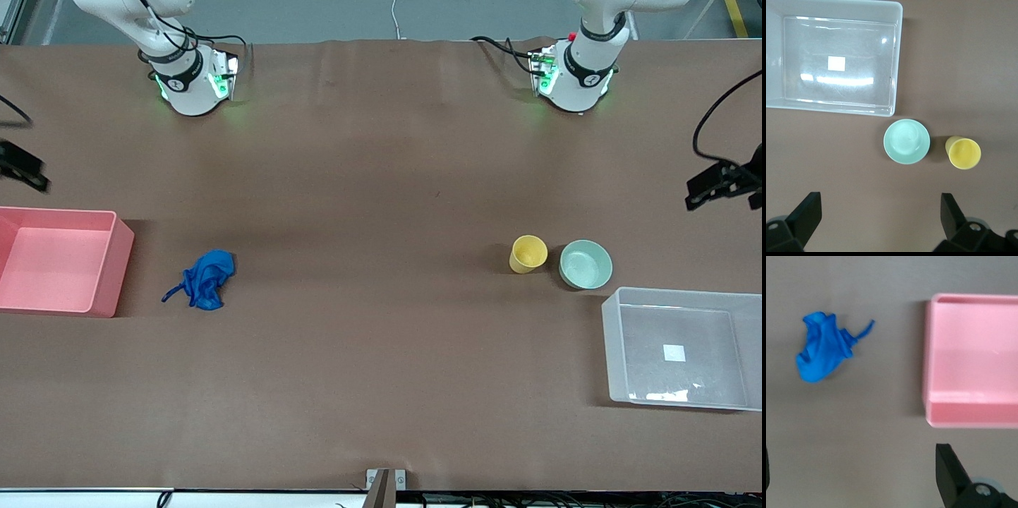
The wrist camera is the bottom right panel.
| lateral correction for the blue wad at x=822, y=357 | left |
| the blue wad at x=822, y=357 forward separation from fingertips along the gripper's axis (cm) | 40.6 |
